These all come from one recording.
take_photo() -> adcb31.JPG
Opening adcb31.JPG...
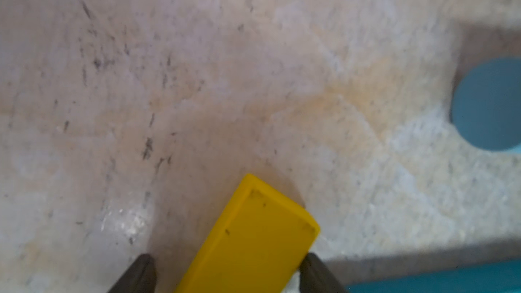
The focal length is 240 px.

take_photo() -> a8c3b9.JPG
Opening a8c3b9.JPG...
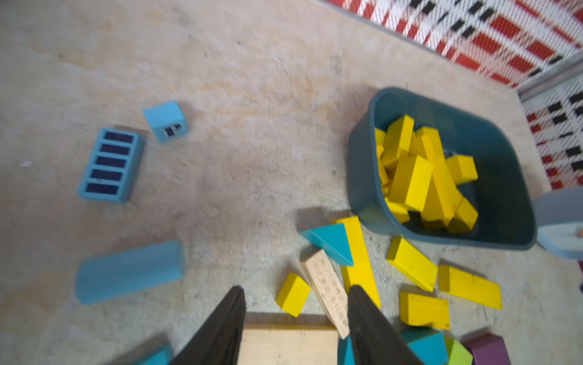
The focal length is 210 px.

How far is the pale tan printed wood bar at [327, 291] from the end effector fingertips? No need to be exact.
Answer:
The pale tan printed wood bar at [327, 291] sits 12 cm from the gripper's fingertips.
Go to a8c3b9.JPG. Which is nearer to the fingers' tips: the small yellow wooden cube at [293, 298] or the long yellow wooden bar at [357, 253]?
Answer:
Comparing the small yellow wooden cube at [293, 298] with the long yellow wooden bar at [357, 253], the fingertips are nearer to the small yellow wooden cube.
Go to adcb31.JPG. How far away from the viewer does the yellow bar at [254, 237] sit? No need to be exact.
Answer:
Looking through the camera, the yellow bar at [254, 237] is about 9 cm away.
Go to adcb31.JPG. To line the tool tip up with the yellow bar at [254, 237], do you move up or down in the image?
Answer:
Going by the hand-eye camera, the hand must shift toward the yellow bar at [254, 237] up.
